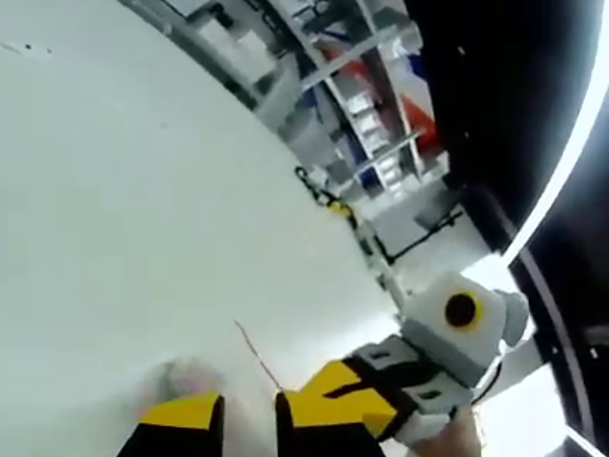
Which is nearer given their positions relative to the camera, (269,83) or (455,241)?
(269,83)

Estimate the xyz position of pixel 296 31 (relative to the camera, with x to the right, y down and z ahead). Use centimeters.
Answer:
(0.3, -147.9, 203.4)

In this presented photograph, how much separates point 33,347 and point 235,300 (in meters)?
0.218

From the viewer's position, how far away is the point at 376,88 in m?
3.348

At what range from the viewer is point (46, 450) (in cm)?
8.1

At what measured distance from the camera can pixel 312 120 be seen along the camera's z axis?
8.974 feet

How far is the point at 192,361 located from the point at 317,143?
3006mm

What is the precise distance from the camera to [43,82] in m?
0.210

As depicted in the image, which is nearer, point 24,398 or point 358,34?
point 24,398

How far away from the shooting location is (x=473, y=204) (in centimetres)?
514.4

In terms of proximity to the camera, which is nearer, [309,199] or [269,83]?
[309,199]

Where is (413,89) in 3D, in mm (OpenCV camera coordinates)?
(1529, -1867, 3782)

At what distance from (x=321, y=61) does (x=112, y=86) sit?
2277 millimetres

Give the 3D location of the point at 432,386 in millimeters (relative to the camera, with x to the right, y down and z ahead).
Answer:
(92, 103, 182)

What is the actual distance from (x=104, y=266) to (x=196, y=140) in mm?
345

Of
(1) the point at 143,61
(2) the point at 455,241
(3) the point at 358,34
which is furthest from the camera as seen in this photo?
(2) the point at 455,241

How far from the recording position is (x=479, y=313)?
0.653 ft

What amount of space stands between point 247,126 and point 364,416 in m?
0.892

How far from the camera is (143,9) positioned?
1259 millimetres

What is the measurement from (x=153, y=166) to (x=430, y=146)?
522.3cm

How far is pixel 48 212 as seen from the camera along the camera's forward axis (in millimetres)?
161

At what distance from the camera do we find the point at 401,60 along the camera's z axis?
2.643 meters

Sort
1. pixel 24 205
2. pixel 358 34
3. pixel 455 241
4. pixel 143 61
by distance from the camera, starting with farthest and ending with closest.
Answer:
1. pixel 455 241
2. pixel 358 34
3. pixel 143 61
4. pixel 24 205
